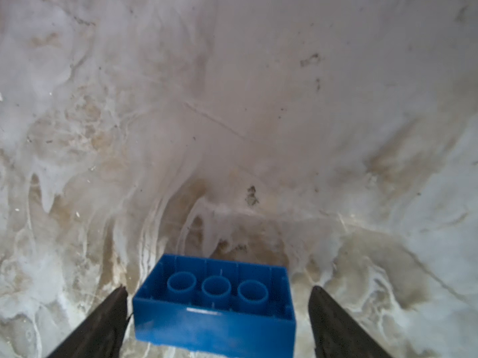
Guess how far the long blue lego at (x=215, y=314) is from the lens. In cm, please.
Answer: Approx. 8.4 cm
